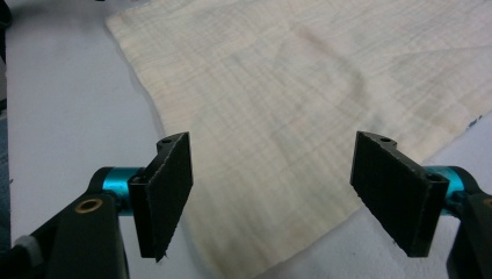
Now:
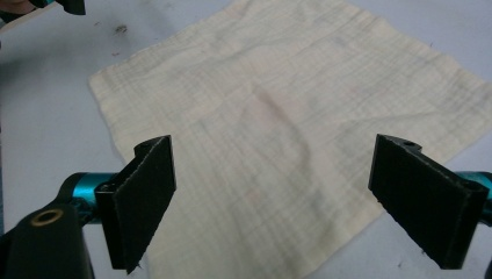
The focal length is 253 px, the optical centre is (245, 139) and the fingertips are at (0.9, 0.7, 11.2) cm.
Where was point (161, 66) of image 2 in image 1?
[187, 8]
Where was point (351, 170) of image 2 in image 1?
[410, 99]
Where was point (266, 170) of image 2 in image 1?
[312, 98]
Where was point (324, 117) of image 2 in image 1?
[373, 51]
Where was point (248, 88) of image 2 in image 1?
[286, 26]
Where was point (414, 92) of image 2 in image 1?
[475, 27]
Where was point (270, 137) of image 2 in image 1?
[314, 69]
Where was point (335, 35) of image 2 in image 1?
out of view
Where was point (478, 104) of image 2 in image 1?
out of view
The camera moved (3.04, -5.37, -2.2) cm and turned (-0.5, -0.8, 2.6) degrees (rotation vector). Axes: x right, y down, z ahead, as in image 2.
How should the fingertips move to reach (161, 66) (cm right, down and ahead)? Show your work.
Same point in image 1: (187, 8)
Lens distortion: small
With the camera's turn undone = (187, 8) rotated by (0.5, 0.8, -2.6) degrees = (185, 8)
Disparity in y = 8 - 66 = -58 px
Pixels from centre = 8 - 139 = -131 px
Depth = (focal length · move down - pixels from centre · move ahead) / disparity = (253 · (-5.37) - (-131) · (-2.2)) / (-58) = (-1358.61 - 288.2) / (-58) = -1646.81 / (-58) = 28.4 cm
Right of the camera = (x - centre x) · depth / focal length = (161 - 245) · 28.4 / 253 = -9.4 cm
Down from the camera = (y - centre y) · depth / focal length = (66 - 139) · 28.4 / 253 = -8.2 cm
Offset = (right, down, depth) - fingertips = (-9.4, -8.2, 28.4) - (0.9, 0.7, 11.2) = (-10.3, -8.9, 17.2) cm
Between the fingers? no
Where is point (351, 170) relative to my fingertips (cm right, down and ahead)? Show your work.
Same point in image 1: (410, 99)
Lens distortion: small
With the camera's turn undone = (410, 99) rotated by (0.5, 0.8, -2.6) degrees = (413, 89)
Disparity in y = 89 - 170 = -81 px
Pixels from centre = 89 - 139 = -50 px
Depth = (focal length · move down - pixels from centre · move ahead) / disparity = (253 · (-5.37) - (-50) · (-2.2)) / (-81) = (-1358.61 - 110) / (-81) = -1468.61 / (-81) = 18.1 cm
Right of the camera = (x - centre x) · depth / focal length = (351 - 245) · 18.1 / 253 = 7.6 cm
Down from the camera = (y - centre y) · depth / focal length = (170 - 139) · 18.1 / 253 = 2.2 cm
Offset = (right, down, depth) - fingertips = (7.6, 2.2, 18.1) - (0.9, 0.7, 11.2) = (6.7, 1.5, 6.9) cm
Between the fingers? no
